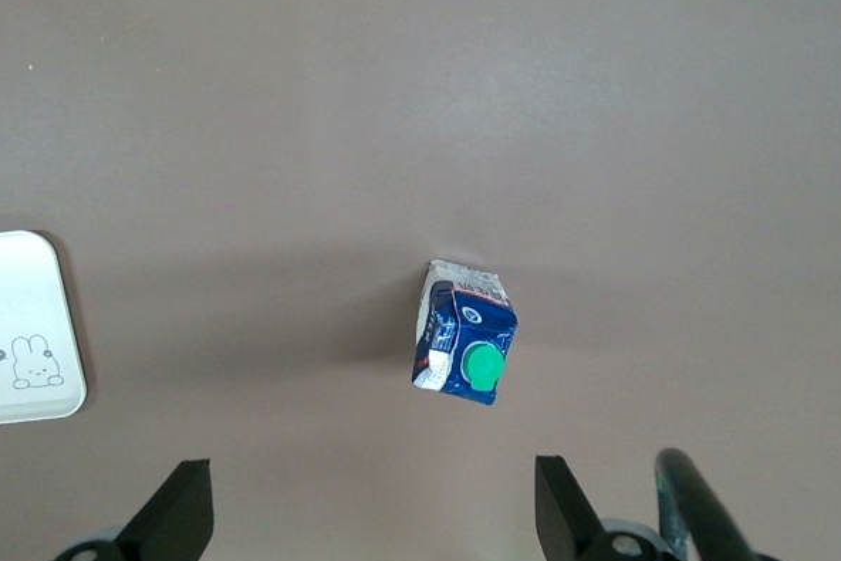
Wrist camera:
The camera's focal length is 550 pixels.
In 3D, how far are the fingertips from the green cap? In millimetres, please. Format: JSON
=> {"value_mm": 262}
